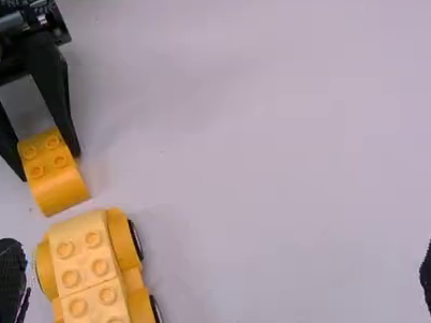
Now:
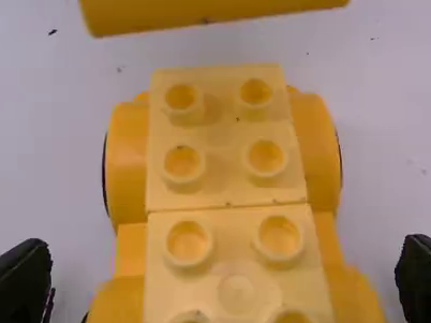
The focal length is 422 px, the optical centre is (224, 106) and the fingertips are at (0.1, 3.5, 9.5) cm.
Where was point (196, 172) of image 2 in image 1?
[74, 279]
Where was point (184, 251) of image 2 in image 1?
[76, 309]
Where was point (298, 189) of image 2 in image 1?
[112, 273]
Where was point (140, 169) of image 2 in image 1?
[53, 277]
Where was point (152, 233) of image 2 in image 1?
[63, 306]
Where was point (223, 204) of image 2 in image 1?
[86, 287]
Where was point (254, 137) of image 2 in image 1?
[94, 258]
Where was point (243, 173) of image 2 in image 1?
[92, 273]
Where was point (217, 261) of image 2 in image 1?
[87, 309]
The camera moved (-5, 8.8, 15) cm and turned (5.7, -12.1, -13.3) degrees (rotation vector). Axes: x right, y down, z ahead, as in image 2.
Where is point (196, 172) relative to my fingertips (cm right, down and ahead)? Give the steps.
Match in image 1: (74, 279)
Lens distortion: small
Without the rotation = (74, 279) rotated by (-5.7, 12.1, 13.3) degrees = (125, 289)
Parallax in y = 289 − 172 = 117 px
Pixels from centre = 289 − 106 = 183 px
Depth = (focal length × move down − pixels from centre × move ahead) ÷ parallax = (422 × 8.8 − 183 × 15) ÷ 117 = (3713.6 − 2745) ÷ 117 = 968.6 ÷ 117 = 8.3 cm
Right of the camera = (x − centre x) × depth ÷ focal length = (196 − 224) × 8.3 ÷ 422 = -0.6 cm
Down from the camera = (y − centre y) × depth ÷ focal length = (172 − 106) × 8.3 ÷ 422 = 1.3 cm
From the fingertips = (right, down, depth) − fingertips = (-0.6, 1.3, 8.3) − (0.1, 3.5, 9.5) = (-0.7, -2.2, -1.2) cm
Would the fingertips close on that exact spot? no
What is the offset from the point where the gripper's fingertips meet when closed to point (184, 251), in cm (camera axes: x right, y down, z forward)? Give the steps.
Match in image 1: (76, 309)
Lens distortion: small
Without the rotation = (76, 309) rotated by (-5.7, 12.1, 13.3) degrees = (119, 319)
Parallax in y = 319 − 251 = 68 px
Pixels from centre = 319 − 106 = 213 px
Depth = (focal length × move down − pixels from centre × move ahead) ÷ parallax = (422 × 8.8 − 213 × 15) ÷ 68 = (3713.6 − 3195) ÷ 68 = 518.6 ÷ 68 = 7.6 cm
Right of the camera = (x − centre x) × depth ÷ focal length = (184 − 224) × 7.6 ÷ 422 = -0.7 cm
Down from the camera = (y − centre y) × depth ÷ focal length = (251 − 106) × 7.6 ÷ 422 = 2.6 cm
From the fingertips = (right, down, depth) − fingertips = (-0.7, 2.6, 7.6) − (0.1, 3.5, 9.5) = (-0.8, -0.9, -1.9) cm
Would the fingertips close on that exact spot? maybe
